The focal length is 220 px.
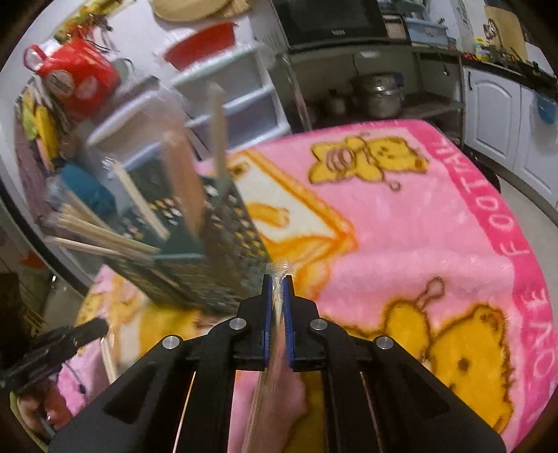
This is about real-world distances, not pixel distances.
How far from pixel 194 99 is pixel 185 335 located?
66.5 cm

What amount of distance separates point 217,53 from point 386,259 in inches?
28.06

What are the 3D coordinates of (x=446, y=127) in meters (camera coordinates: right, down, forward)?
(1.101, -0.667, 0.943)

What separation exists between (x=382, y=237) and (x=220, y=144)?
18.7 centimetres

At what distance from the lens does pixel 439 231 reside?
18.9cm

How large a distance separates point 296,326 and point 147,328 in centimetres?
25.5

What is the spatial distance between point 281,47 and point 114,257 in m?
0.787

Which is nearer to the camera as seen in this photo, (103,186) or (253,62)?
(253,62)

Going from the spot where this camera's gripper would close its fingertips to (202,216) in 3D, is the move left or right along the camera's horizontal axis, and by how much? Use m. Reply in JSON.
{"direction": "left", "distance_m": 0.046}

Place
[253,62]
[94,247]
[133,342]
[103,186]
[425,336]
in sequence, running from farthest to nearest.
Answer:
[103,186]
[253,62]
[133,342]
[94,247]
[425,336]

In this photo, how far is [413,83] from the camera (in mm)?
1002

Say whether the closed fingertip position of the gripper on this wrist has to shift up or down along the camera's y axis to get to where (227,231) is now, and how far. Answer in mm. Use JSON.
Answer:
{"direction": "up", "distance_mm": 35}

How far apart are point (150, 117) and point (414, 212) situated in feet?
2.530

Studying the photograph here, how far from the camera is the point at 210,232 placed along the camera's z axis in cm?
13.3

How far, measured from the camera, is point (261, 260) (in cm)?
20.4

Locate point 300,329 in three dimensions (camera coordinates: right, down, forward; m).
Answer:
(0.009, 0.040, 0.078)

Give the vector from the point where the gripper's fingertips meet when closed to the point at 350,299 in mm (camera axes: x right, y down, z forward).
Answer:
(66, 28, 51)

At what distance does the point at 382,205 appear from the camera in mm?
247

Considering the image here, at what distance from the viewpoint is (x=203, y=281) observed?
160mm

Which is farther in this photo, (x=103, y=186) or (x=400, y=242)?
(x=103, y=186)

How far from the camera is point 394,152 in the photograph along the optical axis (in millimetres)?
323

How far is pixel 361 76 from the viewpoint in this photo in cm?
74.6

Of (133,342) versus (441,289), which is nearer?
(441,289)

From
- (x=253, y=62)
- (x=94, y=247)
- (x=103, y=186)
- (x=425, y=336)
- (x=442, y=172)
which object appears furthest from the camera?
(x=103, y=186)

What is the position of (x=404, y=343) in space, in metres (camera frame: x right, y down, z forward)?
(0.104, 0.093, 0.134)

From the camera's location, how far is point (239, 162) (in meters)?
0.498

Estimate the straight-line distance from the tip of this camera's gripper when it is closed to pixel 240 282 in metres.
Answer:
0.048
